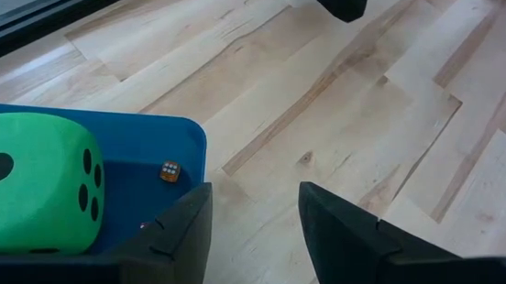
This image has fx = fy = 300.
Operator: Sweeping the gripper from the image's right edge toward its left edge, which object does it meet first, the big green die at [16, 184] or the tiny orange die at [170, 171]?
Robot: The tiny orange die
Operator: Sliding the tiny orange die at [170, 171] toward the big green die at [16, 184]? Push it right or left, as the camera sees it?
Robot: Left
